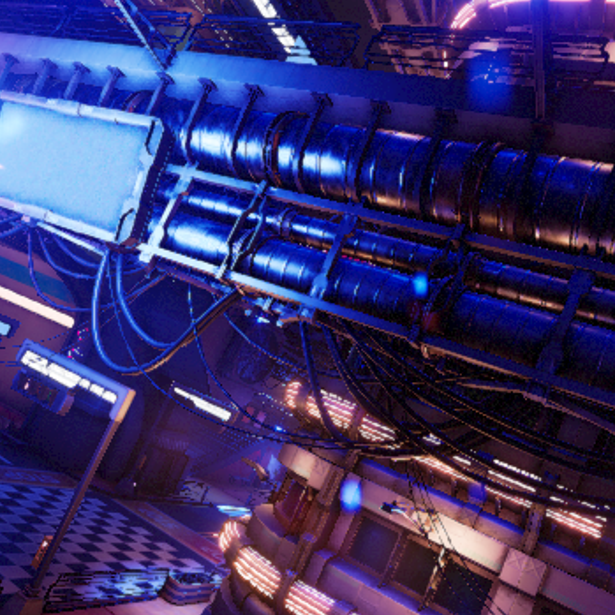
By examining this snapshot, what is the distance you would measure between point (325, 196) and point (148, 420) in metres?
29.9

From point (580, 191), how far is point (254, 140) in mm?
7519

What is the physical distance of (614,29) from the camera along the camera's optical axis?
635 inches

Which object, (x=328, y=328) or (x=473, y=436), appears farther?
(x=328, y=328)

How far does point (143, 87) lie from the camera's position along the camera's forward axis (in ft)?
57.4

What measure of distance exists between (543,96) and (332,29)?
5893mm

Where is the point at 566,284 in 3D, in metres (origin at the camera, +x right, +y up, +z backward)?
(5.08, 0.43, -10.49)

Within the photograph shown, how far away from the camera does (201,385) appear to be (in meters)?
36.8

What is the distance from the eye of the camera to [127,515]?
3116 cm

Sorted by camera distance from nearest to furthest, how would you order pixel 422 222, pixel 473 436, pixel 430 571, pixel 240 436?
pixel 473 436 → pixel 422 222 → pixel 430 571 → pixel 240 436

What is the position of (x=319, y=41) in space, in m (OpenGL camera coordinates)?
(1.99, 27.61, -64.01)

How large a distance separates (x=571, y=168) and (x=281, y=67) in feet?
23.5

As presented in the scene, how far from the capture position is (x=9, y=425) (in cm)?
3825

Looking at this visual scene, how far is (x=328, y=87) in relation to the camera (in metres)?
12.9

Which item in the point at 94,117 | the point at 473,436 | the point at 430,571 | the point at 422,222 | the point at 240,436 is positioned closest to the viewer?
the point at 473,436

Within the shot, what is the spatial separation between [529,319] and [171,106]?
1074 cm

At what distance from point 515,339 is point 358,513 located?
7252mm

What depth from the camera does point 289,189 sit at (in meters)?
13.9

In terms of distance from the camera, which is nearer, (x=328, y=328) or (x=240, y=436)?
(x=328, y=328)

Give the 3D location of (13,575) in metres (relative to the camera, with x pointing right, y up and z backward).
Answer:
(-9.75, -9.16, -19.74)

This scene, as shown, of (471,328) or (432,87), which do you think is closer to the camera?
(471,328)

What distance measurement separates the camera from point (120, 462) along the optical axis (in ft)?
120

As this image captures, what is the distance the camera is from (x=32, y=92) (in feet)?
61.4
